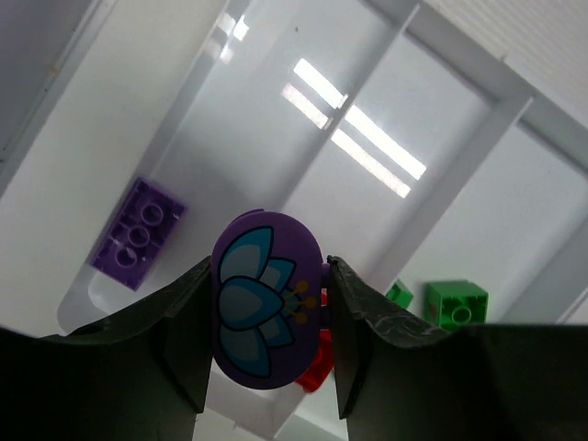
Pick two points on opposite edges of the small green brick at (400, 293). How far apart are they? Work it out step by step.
Physical span ~ 1.5 cm
Opposite edges: (391, 287), (410, 301)
Apparent span = sqrt((410 - 391)**2 + (301 - 287)**2) = 24 px
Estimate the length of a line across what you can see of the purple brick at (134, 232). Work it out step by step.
Physical span ~ 3.1 cm
Opposite edges: (114, 220), (161, 248)
Apparent span = sqrt((161 - 114)**2 + (248 - 220)**2) = 55 px
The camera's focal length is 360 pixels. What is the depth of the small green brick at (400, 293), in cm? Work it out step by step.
Distance from the camera = focal length * physical span / apparent span = 360 * 1.5 / 24 = 22.5 cm
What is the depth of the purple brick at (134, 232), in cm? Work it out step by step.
Distance from the camera = focal length * physical span / apparent span = 360 * 3.1 / 55 = 20.3 cm
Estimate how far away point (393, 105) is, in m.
0.222
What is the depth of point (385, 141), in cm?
22.7
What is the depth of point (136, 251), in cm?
21.6
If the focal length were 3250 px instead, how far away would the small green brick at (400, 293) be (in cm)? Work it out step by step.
Distance from the camera = focal length * physical span / apparent span = 3250 * 1.5 / 24 = 203.1 cm
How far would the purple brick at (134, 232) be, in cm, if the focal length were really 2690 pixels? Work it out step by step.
Distance from the camera = focal length * physical span / apparent span = 2690 * 3.1 / 55 = 151.6 cm
